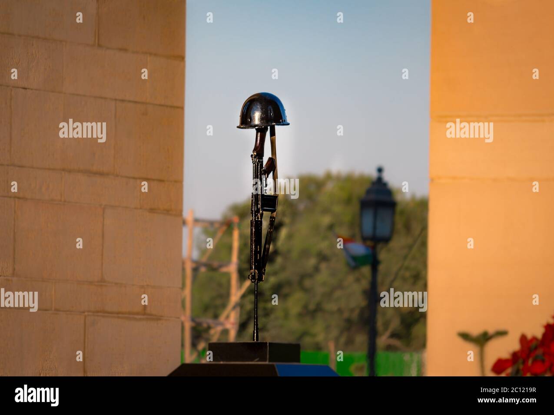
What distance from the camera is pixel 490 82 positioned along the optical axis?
274 inches

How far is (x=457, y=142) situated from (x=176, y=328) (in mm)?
2499

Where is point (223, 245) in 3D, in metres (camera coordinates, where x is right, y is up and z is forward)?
(-2.54, -1.79, 44.50)

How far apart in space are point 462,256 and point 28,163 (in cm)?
322

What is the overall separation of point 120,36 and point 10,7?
2.56 ft

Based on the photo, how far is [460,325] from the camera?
6.84 meters

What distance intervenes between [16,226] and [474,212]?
10.9ft

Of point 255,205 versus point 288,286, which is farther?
point 288,286

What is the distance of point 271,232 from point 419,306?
27.1m

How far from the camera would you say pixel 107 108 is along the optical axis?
6022mm

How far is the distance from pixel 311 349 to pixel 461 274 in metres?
34.9

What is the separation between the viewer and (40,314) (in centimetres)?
560

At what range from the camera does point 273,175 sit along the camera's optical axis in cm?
449

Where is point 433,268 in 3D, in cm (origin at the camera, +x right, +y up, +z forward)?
(118, -46, 702)

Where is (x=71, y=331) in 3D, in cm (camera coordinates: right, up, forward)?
(-125, -76, 570)

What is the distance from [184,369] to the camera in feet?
12.5

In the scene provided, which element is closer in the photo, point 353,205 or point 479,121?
point 479,121

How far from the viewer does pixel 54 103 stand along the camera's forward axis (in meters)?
5.75

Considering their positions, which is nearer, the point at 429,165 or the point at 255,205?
the point at 255,205

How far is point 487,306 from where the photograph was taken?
6842 mm

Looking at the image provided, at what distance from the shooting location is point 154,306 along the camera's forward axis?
242 inches
